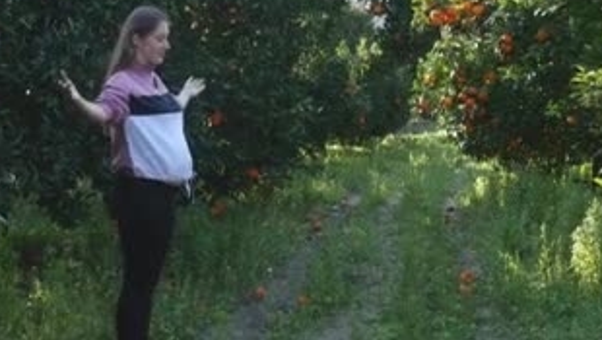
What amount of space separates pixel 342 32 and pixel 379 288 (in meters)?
9.62

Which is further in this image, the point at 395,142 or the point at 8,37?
the point at 395,142

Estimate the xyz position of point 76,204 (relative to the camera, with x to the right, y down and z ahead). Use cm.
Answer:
(-123, 19, 606)

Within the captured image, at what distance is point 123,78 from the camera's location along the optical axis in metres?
4.63

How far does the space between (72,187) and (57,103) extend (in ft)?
1.97

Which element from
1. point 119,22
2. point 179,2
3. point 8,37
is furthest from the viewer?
point 179,2

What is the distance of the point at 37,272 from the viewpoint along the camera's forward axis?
6502mm

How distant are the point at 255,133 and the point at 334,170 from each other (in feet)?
16.7

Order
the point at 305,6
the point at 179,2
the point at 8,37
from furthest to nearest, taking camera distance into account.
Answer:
the point at 305,6, the point at 179,2, the point at 8,37

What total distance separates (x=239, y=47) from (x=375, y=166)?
21.5ft

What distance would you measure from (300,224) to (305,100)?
3.45 feet

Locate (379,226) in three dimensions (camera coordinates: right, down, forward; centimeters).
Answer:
(70, 50, 1004)

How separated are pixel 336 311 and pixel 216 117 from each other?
202 centimetres

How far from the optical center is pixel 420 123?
90.3 feet

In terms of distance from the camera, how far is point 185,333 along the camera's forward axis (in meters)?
5.77

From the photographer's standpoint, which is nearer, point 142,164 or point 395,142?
point 142,164

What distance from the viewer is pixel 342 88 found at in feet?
41.7

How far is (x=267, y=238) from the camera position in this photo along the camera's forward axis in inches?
318

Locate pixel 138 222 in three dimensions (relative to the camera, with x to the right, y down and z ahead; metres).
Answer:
(-0.68, 0.22, 4.63)

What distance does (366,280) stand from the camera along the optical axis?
764cm

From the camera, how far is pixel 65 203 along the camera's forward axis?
594cm

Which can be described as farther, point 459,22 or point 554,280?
point 459,22

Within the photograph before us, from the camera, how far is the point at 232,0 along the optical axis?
871 cm
